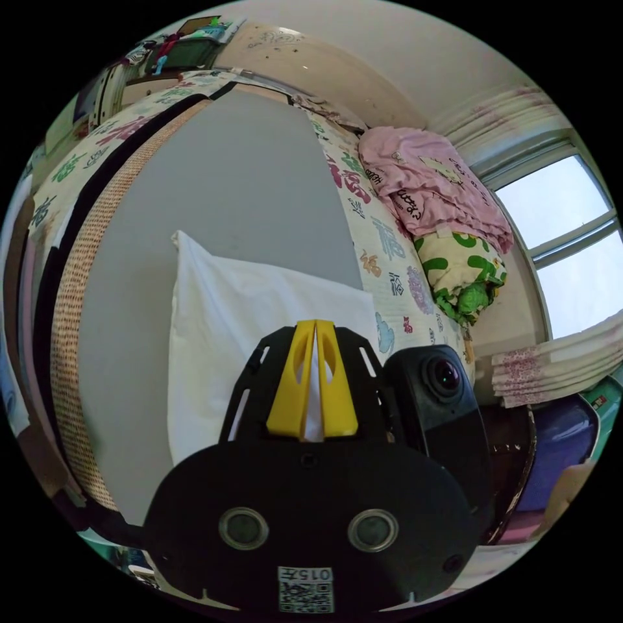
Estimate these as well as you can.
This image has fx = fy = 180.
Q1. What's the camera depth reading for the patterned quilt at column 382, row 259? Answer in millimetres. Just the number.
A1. 614

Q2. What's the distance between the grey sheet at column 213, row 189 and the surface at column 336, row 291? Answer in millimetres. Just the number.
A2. 369

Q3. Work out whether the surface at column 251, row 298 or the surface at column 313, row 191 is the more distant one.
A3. surface at column 313, row 191

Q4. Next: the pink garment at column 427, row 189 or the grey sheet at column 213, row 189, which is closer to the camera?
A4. grey sheet

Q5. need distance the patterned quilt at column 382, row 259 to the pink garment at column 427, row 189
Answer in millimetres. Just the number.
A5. 620

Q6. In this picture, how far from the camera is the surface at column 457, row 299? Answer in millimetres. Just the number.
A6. 931

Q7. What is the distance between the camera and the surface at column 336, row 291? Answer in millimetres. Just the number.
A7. 391

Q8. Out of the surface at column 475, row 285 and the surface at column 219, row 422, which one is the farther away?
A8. surface at column 475, row 285

